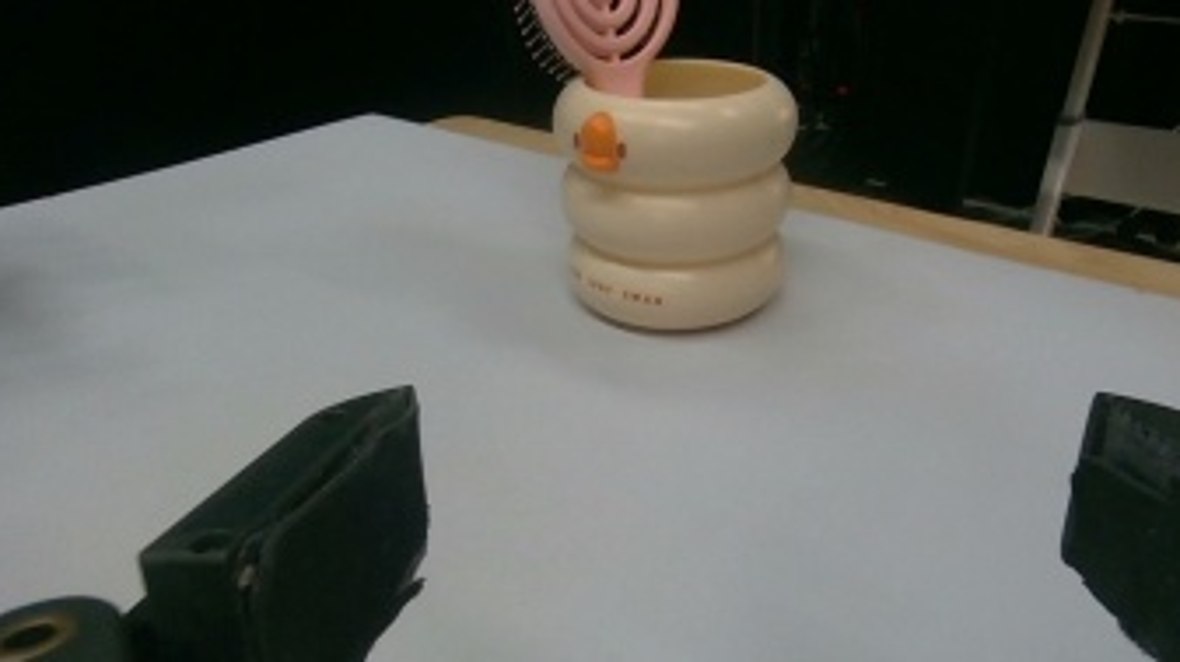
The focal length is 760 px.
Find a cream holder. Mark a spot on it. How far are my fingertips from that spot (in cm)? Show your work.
Where the fingertips would meet: pixel (727, 432), depth ≈ 11.2 cm
Cream holder: pixel (677, 187), depth ≈ 29.8 cm
Ahead = object depth - fingertip depth = 29.8 - 11.2 = 18.6 cm
Right of the fingertips ≈ -0.5 cm
Down from the fingertips ≈ -8.5 cm
Total distance = √(ahead² + right² + down²) = √(18.6² + (-0.5)² + (-8.5)²) = 20.5 cm
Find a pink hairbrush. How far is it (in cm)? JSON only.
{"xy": [593, 12], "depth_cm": 29.2}
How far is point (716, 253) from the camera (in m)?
0.316
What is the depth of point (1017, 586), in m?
0.216
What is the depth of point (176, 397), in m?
0.301
